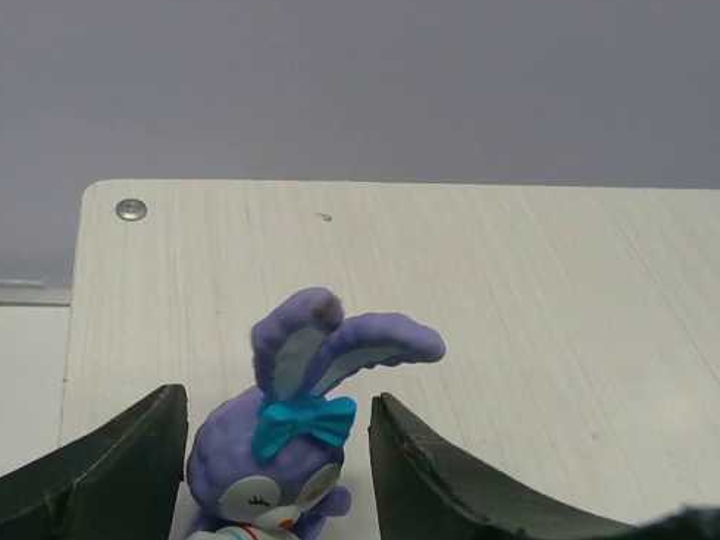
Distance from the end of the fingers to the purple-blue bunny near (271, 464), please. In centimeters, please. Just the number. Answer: 3.0
